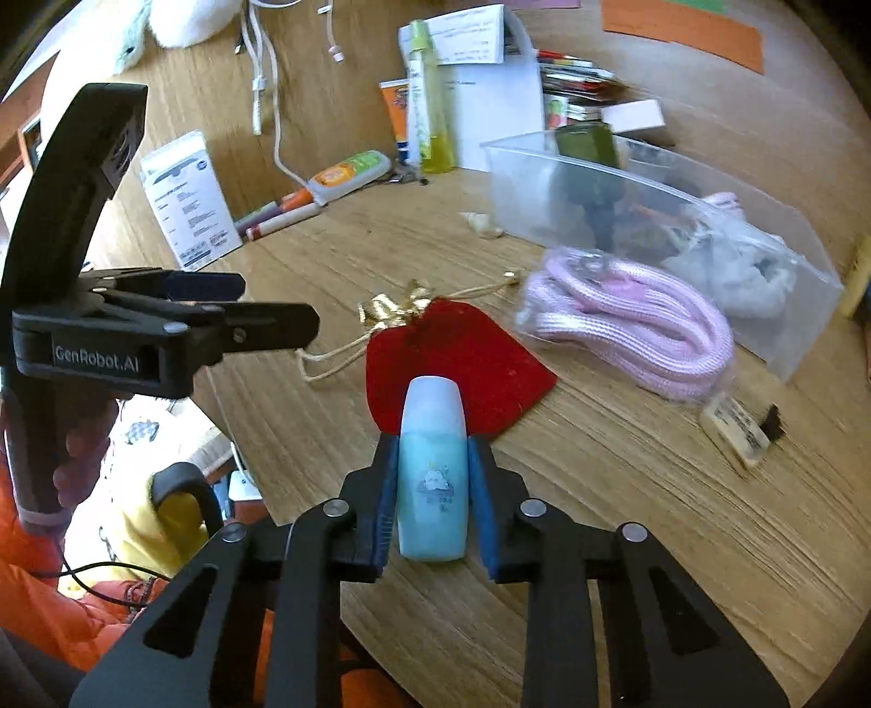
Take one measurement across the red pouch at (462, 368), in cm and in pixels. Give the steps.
Real size ≈ 8.6 cm
Edge pixels: (366, 365), (550, 371)
Size in pixels = √((550 − 366)² + (371 − 365)²) = 184 px
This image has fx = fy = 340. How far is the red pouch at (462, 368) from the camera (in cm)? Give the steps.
Depth = focal length × real size / size in pixels = 340 × 8.6 / 184 = 15.9 cm
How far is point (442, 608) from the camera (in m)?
0.09
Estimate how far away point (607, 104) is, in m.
0.25
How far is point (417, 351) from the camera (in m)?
0.16
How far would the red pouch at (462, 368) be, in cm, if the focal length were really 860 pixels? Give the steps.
Depth = focal length × real size / size in pixels = 860 × 8.6 / 184 = 40.2 cm
